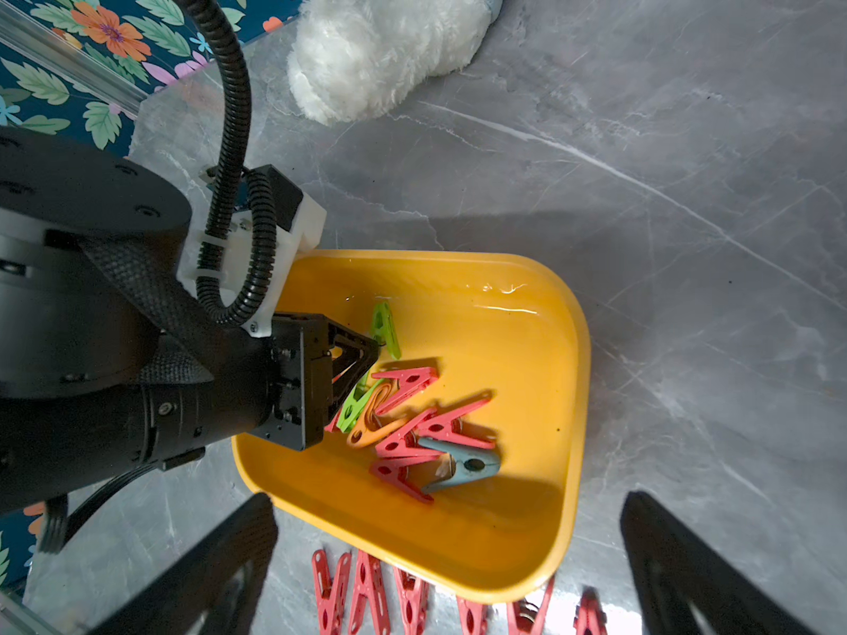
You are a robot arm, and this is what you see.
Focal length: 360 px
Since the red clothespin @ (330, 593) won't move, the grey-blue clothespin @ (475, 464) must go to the left in the image to meet it.
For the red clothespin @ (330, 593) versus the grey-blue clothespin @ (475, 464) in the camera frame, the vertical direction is down.
